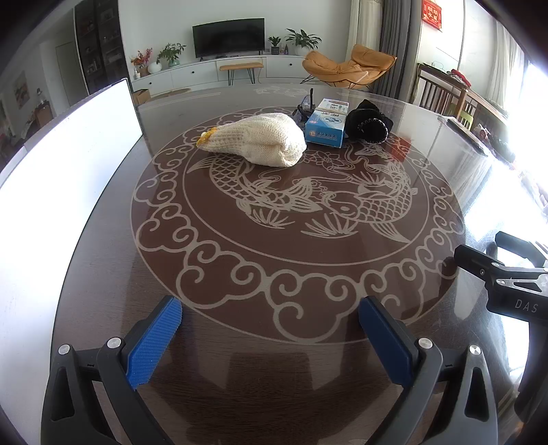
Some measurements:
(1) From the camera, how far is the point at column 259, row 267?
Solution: 13.1 centimeters
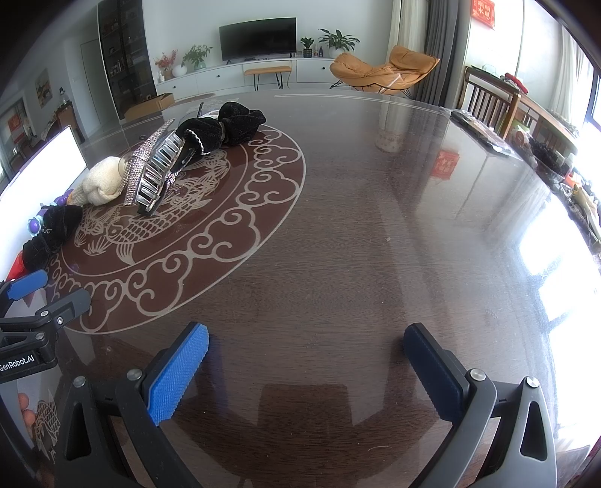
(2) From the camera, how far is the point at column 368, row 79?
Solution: 130.1 centimeters
